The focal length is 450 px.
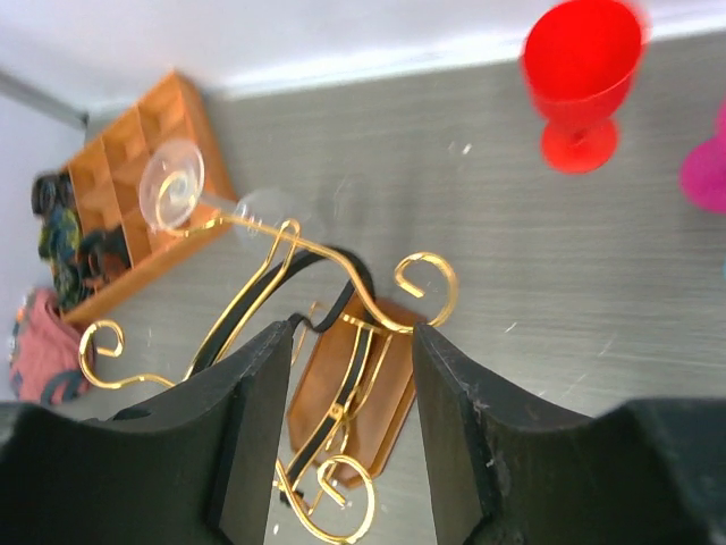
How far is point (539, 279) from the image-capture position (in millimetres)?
467

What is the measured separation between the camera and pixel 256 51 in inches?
23.69

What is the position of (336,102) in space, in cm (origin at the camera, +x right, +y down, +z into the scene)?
(-2.8, -23.7, 60.2)

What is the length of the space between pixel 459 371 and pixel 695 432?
0.066 m

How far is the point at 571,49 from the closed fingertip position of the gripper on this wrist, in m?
0.343

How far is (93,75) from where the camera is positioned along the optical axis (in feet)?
2.345

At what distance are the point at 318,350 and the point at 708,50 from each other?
51.3 cm

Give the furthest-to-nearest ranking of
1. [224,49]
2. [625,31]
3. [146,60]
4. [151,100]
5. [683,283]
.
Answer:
[151,100], [146,60], [224,49], [683,283], [625,31]

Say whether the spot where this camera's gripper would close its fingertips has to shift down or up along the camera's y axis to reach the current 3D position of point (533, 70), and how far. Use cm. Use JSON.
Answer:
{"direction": "up", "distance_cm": 18.2}

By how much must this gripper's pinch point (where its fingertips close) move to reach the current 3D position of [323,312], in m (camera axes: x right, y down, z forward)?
(-0.040, 0.026, 0.414)

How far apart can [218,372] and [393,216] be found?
464 mm

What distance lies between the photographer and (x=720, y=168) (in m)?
0.413

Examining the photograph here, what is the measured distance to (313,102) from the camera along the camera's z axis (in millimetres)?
618

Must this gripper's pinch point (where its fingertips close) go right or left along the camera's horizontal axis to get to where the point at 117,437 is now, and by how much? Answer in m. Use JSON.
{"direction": "left", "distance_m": 0.022}

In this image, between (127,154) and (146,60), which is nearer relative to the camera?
(146,60)

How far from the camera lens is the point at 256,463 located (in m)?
0.099

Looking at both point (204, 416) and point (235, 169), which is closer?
point (204, 416)

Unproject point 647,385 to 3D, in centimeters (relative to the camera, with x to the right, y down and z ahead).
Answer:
(27.4, 10.1, 41.6)

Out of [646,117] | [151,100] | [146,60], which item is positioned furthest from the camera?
[151,100]

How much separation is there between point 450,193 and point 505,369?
0.207 m

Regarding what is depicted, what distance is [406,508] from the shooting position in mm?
490

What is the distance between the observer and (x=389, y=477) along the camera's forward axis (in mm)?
502

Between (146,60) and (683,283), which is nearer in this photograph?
(683,283)

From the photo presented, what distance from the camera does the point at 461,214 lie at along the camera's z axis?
0.511 metres

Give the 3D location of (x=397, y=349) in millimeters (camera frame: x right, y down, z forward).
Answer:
(46, 81, 505)

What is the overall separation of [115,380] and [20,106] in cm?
50.9

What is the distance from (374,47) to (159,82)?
348mm
